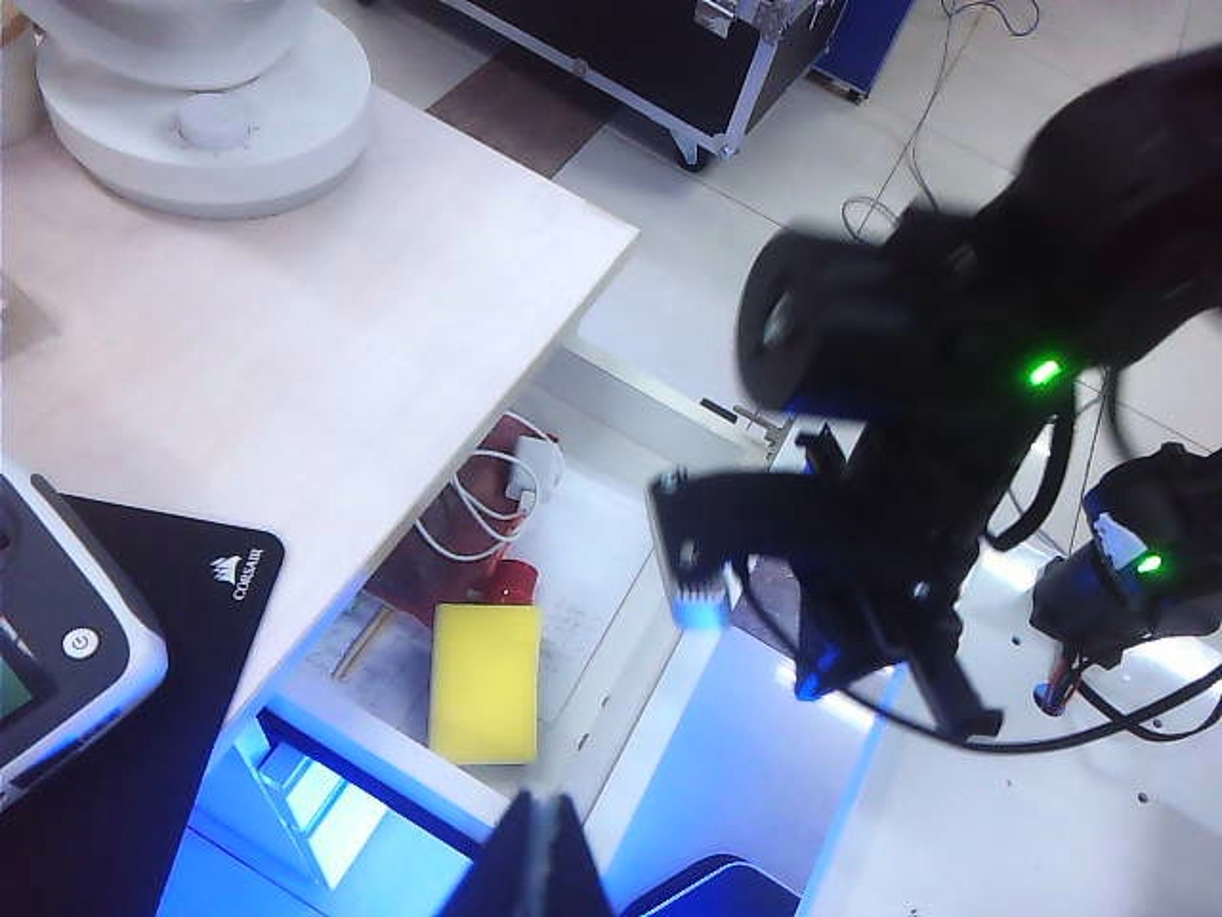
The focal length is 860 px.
Question: What translation vector, in cm, points from the camera to the sponge? Axes: x right, y down, z forward.
Answer: (-9.4, 12.3, 57.9)

